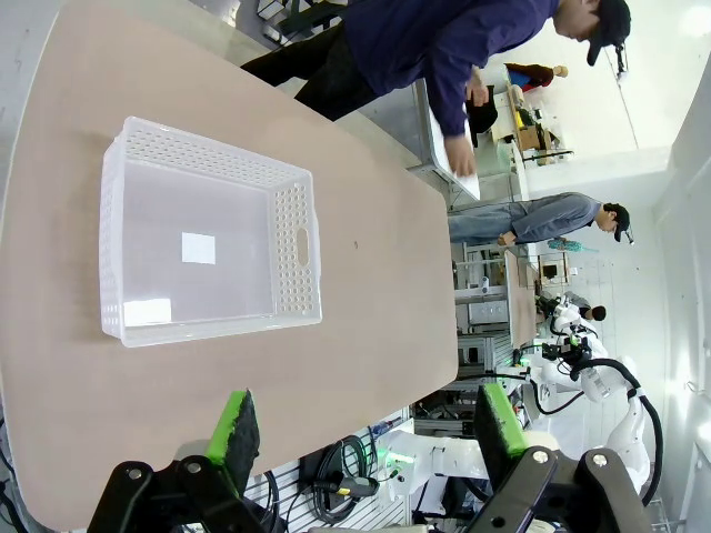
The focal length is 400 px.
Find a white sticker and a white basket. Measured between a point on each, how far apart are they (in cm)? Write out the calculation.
White sticker: pixel (198, 247), depth ≈ 46.4 cm
White basket: pixel (208, 227), depth ≈ 48.1 cm
Offset in the image plane ≈ 2.7 cm
Depth offset = 48.1 - 46.4 = 1.7 cm
Distance = √(offset in the image plane² + depth offset²) = √(2.7² + 1.7²) = 3.2 cm
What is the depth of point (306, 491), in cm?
77.1
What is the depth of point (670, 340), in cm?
290.9
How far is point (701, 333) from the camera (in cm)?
241.2
